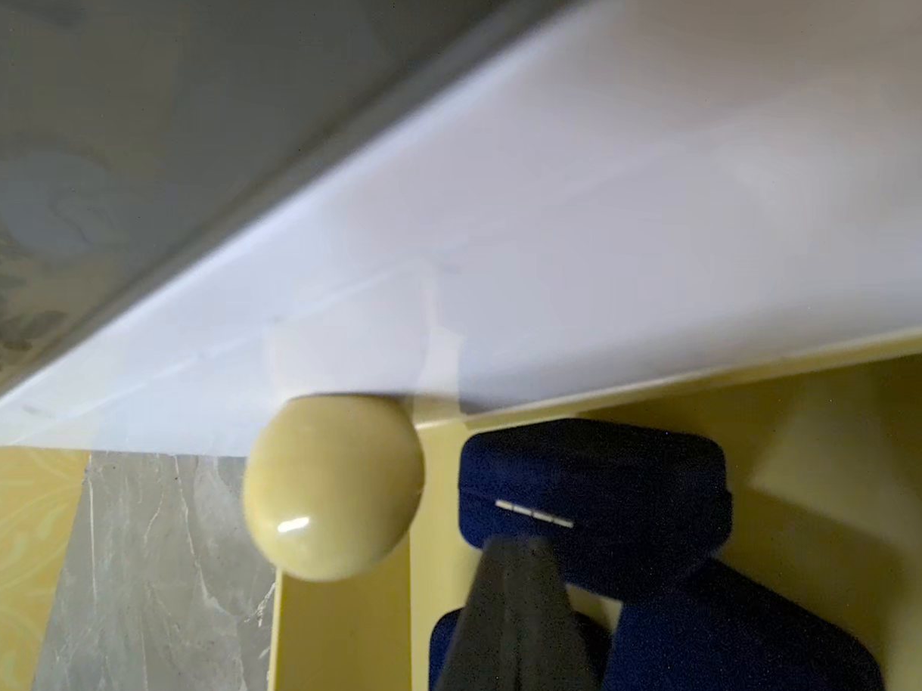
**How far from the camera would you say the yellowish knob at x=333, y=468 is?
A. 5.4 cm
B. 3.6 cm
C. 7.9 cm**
C

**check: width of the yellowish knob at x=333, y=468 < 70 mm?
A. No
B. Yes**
B

